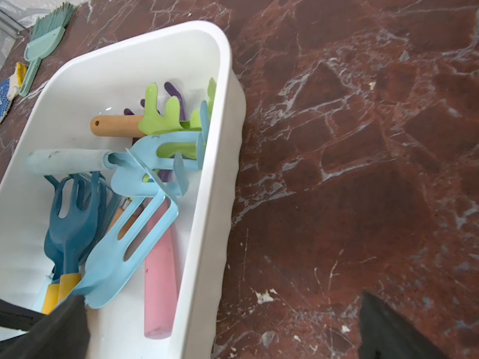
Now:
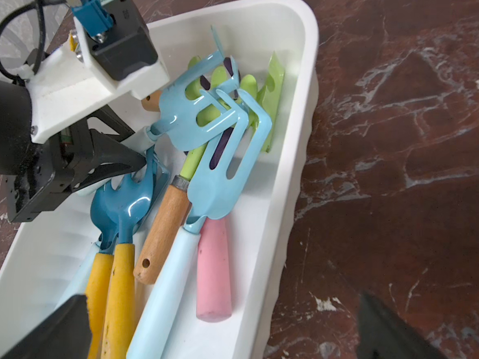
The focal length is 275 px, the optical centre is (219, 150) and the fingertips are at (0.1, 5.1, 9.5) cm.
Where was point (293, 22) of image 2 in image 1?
[212, 45]
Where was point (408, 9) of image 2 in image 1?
[316, 26]
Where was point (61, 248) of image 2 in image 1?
[16, 285]
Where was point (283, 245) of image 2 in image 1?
[222, 248]
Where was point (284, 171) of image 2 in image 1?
[205, 183]
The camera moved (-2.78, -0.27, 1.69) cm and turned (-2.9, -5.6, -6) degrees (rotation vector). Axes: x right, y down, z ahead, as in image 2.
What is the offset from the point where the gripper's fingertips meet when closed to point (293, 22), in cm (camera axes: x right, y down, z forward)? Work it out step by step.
In image 1: (212, 45)
Lens distortion: small
Corrected for the turn = (212, 45) rotated by (2.9, 5.6, 6) degrees = (251, 30)
Disparity in x = 251 - 293 = -42 px
Pixels from centre = 251 - 219 = 32 px
Depth = (focal length · move right - pixels from centre · move ahead) / disparity = (275 · (-2.78) - 32 · 1.69) / (-42) = (-764.5 - 54.08) / (-42) = -818.58 / (-42) = 19.5 cm
Right of the camera ≈ 5.3 cm
Down from the camera ≈ -8.5 cm
Offset = (right, down, depth) - fingertips = (5.3, -8.5, 19.5) - (0.1, 5.1, 9.5) = (5.2, -13.6, 10.0) cm
Between the fingers? no
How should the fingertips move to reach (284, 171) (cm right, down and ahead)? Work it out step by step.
In image 1: (205, 183)
Lens distortion: small
Corrected for the turn = (205, 183) rotated by (2.9, 5.6, 6) degrees = (229, 169)
Disparity in x = 229 - 284 = -55 px
Pixels from centre = 229 - 219 = 10 px
Depth = (focal length · move right - pixels from centre · move ahead) / disparity = (275 · (-2.78) - 10 · 1.69) / (-55) = (-764.5 - 16.9) / (-55) = -781.4 / (-55) = 14.2 cm
Right of the camera = (x - centre x) · depth / focal length = (284 - 219) · 14.2 / 275 = 3.4 cm
Down from the camera = (y - centre y) · depth / focal length = (171 - 150) · 14.2 / 275 = 1.1 cm
Offset = (right, down, depth) - fingertips = (3.4, 1.1, 14.2) - (0.1, 5.1, 9.5) = (3.3, -4.0, 4.7) cm
Between the fingers? no
